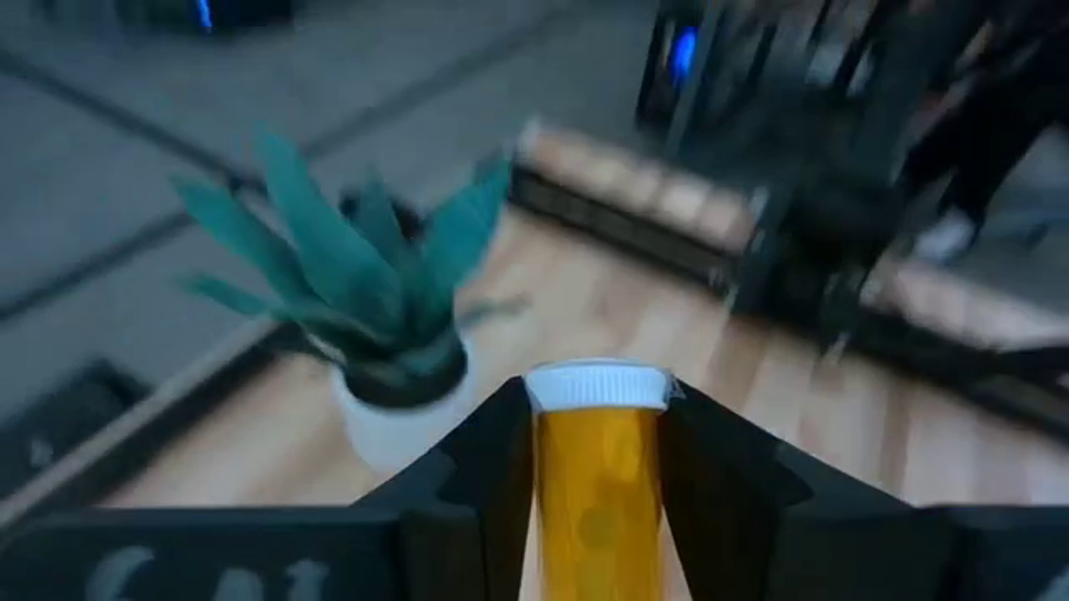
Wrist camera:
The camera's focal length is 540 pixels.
camera depth of the white cap located at <585, 383> (inches) = 3.9
physical length of the white cap located at <585, 383> (inches) = 1.0
